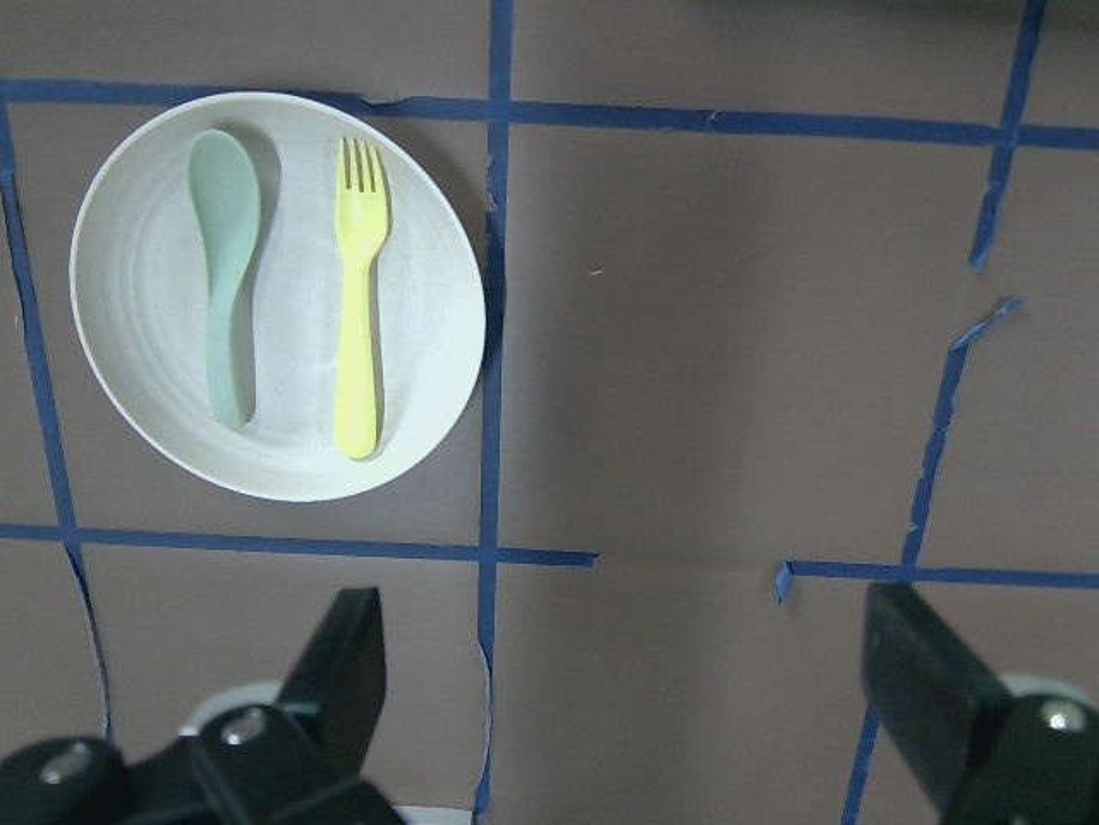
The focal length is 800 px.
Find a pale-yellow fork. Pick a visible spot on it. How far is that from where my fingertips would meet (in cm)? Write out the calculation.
Where the fingertips would meet: at (621, 605), depth ≈ 15.9 cm
Pale-yellow fork: at (358, 318), depth ≈ 40.2 cm
Forward = object depth - fingertip depth = 40.2 - 15.9 = 24.3 cm
Right of the fingertips ≈ -11.4 cm
Down from the fingertips ≈ -8.4 cm
Distance = sqrt(forward^2 + right^2 + down^2) = sqrt(24.3^2 + (-11.4)^2 + (-8.4)^2) = 28.1 cm
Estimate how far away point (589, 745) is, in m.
0.504
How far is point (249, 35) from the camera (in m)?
0.367
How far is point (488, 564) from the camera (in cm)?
46.0
